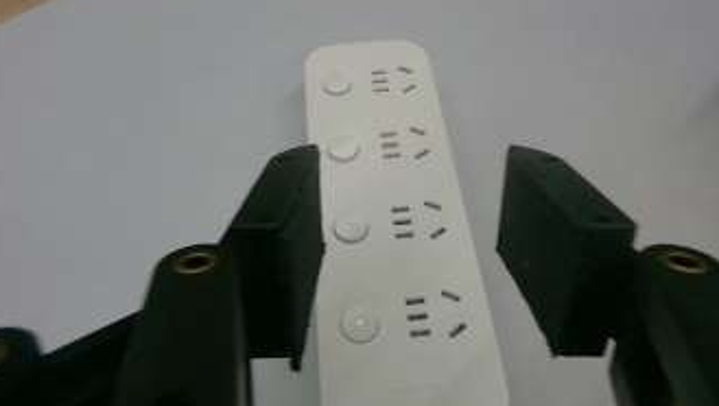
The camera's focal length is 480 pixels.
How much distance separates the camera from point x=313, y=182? 0.104 m.
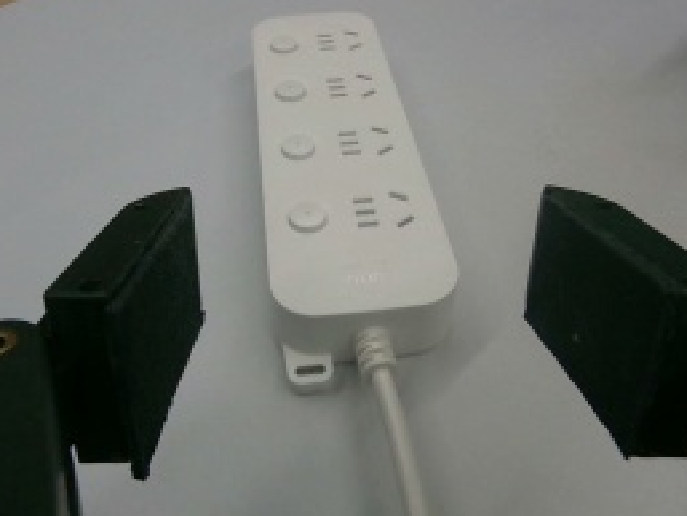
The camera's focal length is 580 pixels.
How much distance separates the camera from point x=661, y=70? 0.341 m.
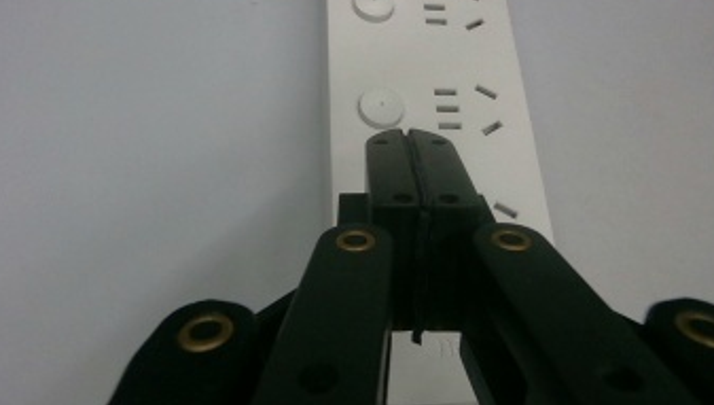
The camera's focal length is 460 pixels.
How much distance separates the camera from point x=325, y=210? 0.160 m.
